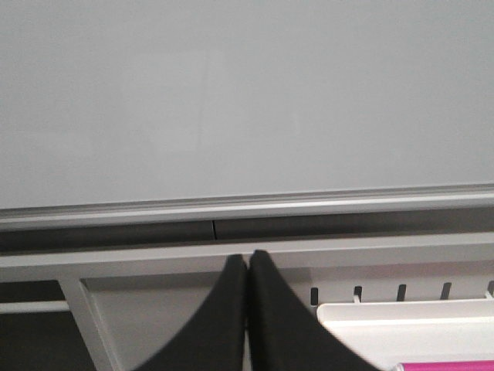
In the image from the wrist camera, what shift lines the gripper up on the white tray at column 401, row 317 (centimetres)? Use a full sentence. For the TCP to aim directly at the white tray at column 401, row 317, the required in-plane correction is 14.8 cm to the right and 18.4 cm down.
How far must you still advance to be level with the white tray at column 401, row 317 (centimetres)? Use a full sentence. The forward distance from the fingertips along the gripper's pointing direction to the white tray at column 401, row 317 is 19.6 cm.
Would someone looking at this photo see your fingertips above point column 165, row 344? Yes.
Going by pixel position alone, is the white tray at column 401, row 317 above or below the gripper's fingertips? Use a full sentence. In the picture, the white tray at column 401, row 317 is below the gripper's fingertips.
